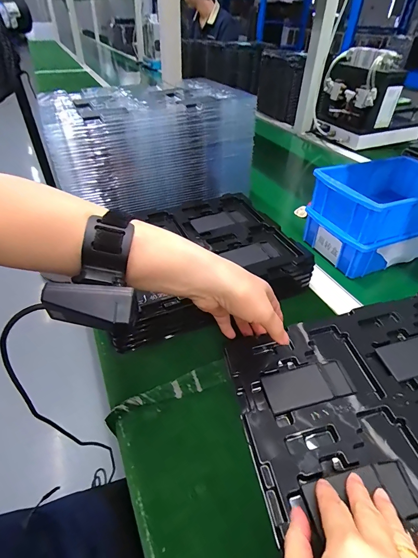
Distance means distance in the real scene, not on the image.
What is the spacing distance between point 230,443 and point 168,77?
765 mm

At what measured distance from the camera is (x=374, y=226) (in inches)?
16.33

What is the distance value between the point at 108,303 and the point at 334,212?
14.39 inches

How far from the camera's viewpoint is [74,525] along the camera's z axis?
0.425 metres

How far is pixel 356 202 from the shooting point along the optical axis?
416 mm

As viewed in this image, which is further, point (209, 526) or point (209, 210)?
point (209, 210)

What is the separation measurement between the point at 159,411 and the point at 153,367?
0.061m

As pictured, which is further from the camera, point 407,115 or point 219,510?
point 407,115

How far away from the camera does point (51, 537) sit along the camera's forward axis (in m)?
0.389

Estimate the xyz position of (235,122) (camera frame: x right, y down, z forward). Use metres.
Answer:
(0.045, -0.267, 0.534)

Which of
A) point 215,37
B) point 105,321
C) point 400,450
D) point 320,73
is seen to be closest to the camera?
point 105,321

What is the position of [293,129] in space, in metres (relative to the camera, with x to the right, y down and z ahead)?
(0.271, -0.480, 1.004)

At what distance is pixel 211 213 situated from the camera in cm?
50.3

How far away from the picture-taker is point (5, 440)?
44.74 inches

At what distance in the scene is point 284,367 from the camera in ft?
1.087

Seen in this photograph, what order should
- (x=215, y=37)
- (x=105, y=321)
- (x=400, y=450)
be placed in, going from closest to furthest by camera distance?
(x=105, y=321) < (x=400, y=450) < (x=215, y=37)

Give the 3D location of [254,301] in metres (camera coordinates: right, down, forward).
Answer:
(0.040, 0.020, 0.275)

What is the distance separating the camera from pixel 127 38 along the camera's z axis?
6.807 feet

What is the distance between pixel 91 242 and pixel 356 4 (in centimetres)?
277.6

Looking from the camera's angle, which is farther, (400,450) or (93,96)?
(93,96)

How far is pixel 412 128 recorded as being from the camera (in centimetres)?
93.5

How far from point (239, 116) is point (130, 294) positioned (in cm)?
42.3

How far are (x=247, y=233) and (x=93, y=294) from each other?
0.269 m
